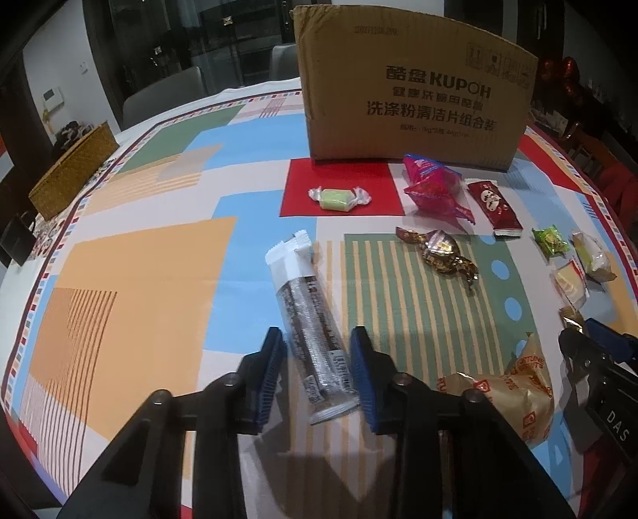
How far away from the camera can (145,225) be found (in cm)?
19.9

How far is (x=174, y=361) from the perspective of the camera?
4.85 inches

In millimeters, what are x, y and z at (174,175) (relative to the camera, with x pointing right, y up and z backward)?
(-171, 116, -245)

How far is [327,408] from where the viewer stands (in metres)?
0.102

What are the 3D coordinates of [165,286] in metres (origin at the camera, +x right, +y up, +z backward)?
(-0.110, -0.011, -0.155)

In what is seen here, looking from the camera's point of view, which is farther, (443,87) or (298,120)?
(298,120)

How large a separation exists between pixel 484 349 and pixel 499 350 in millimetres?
12

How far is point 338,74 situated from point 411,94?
62mm

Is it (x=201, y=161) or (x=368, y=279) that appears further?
(x=201, y=161)

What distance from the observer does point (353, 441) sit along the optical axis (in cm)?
9.5

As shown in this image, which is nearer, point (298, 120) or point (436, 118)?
point (436, 118)

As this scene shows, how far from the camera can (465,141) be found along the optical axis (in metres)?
0.181

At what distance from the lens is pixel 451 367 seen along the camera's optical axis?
110mm

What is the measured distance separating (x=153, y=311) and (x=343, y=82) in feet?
0.727

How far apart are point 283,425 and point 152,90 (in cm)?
100.3

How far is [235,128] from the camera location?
30.7 centimetres

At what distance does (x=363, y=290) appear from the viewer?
0.141 meters
